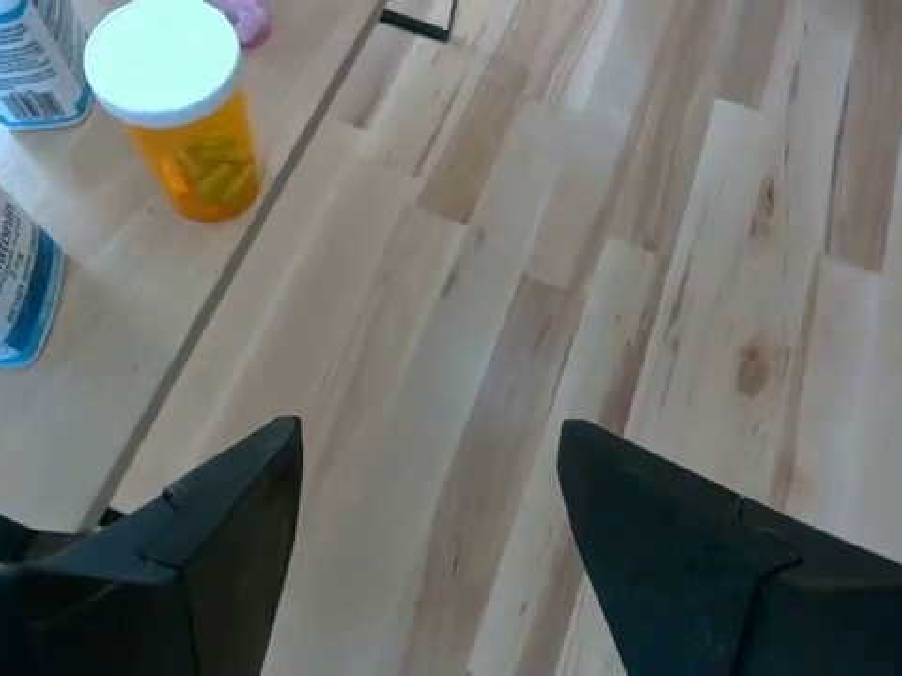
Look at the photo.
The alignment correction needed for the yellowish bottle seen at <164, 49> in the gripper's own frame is 7.7 cm to the left and 7.6 cm up.
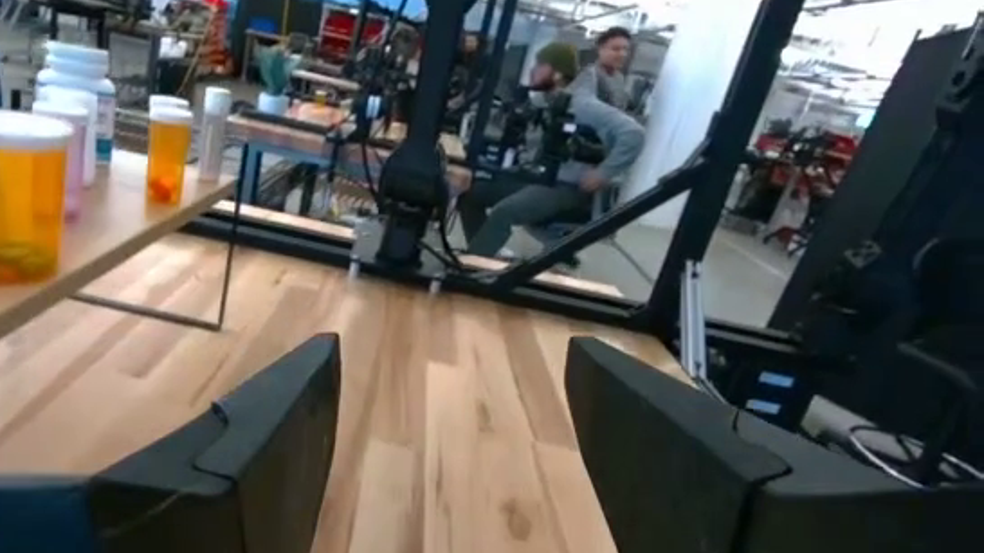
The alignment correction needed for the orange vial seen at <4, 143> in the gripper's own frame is 16.7 cm to the left and 2.3 cm up.
